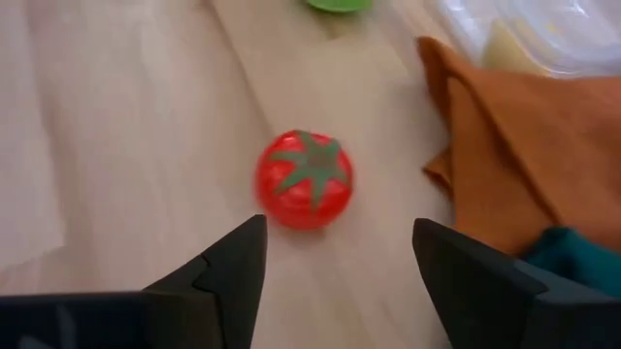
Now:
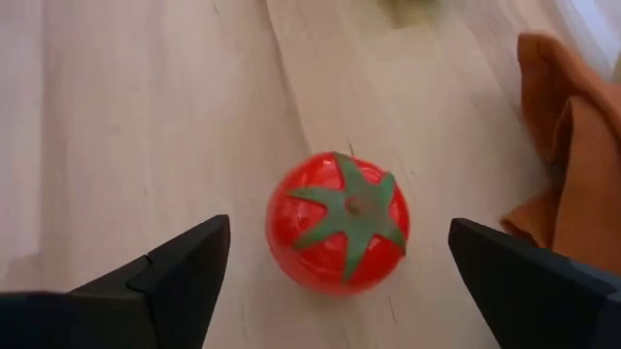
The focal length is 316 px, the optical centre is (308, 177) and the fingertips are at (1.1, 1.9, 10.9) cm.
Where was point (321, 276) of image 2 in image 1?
[298, 211]
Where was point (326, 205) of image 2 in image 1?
[293, 163]
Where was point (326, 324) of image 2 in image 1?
[308, 258]
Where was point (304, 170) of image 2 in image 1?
[274, 144]
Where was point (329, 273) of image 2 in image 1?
[303, 208]
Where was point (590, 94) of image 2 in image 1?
[458, 74]
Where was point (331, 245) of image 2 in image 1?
[301, 188]
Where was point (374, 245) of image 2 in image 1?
[330, 185]
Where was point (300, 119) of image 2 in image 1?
[264, 115]
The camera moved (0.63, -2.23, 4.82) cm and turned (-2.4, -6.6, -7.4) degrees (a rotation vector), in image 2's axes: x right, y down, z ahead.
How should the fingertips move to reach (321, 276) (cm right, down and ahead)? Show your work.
Same point in image 1: (298, 211)
Lens distortion: small
With the camera's turn undone = (298, 211) rotated by (2.4, 6.6, 7.4) degrees = (331, 199)
Parallax in y = 199 - 276 = -77 px
Pixels from centre = 199 - 177 = 22 px
Depth = (focal length × move down - pixels from centre × move ahead) / parallax = (316 × (-2.23) - 22 × 4.82) / (-77) = (-704.68 - 106.04) / (-77) = -810.72 / (-77) = 10.5 cm
Right of the camera = (x - centre x) × depth / focal length = (321 - 308) × 10.5 / 316 = 0.4 cm
Down from the camera = (y - centre y) × depth / focal length = (276 - 177) × 10.5 / 316 = 3.3 cm
Offset = (right, down, depth) - fingertips = (0.4, 3.3, 10.5) - (1.1, 1.9, 10.9) = (-0.7, 1.4, -0.4) cm
Is that point where the fingertips would close? maybe
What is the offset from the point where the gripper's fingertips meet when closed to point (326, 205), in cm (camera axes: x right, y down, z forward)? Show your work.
Same point in image 1: (293, 163)
Lens distortion: small
With the camera's turn undone = (293, 163) rotated by (2.4, 6.6, 7.4) degrees = (332, 150)
Parallax in y = 150 - 205 = -55 px
Pixels from centre = 150 - 177 = -27 px
Depth = (focal length × move down - pixels from centre × move ahead) / parallax = (316 × (-2.23) - (-27) × 4.82) / (-55) = (-704.68 - (-130.14)) / (-55) = -574.54 / (-55) = 10.4 cm
Right of the camera = (x - centre x) × depth / focal length = (326 - 308) × 10.4 / 316 = 0.6 cm
Down from the camera = (y - centre y) × depth / focal length = (205 - 177) × 10.4 / 316 = 0.9 cm
Offset = (right, down, depth) - fingertips = (0.6, 0.9, 10.4) - (1.1, 1.9, 10.9) = (-0.5, -1.0, -0.5) cm
Is that point where the fingertips would close? maybe
